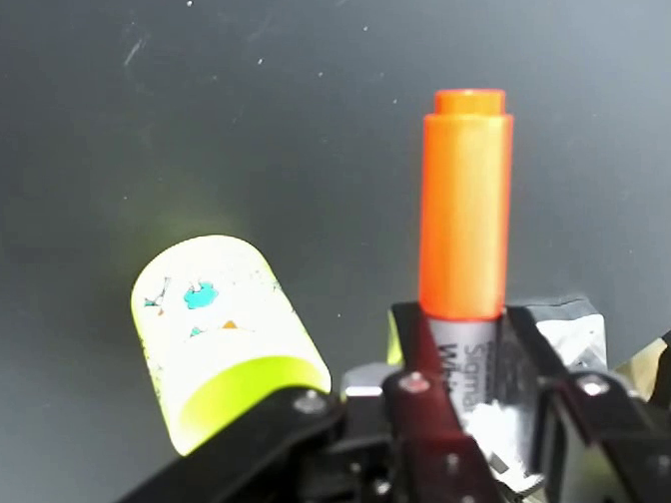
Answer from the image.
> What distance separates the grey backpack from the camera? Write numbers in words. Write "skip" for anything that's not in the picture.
skip
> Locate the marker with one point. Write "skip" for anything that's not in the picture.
x=465, y=222
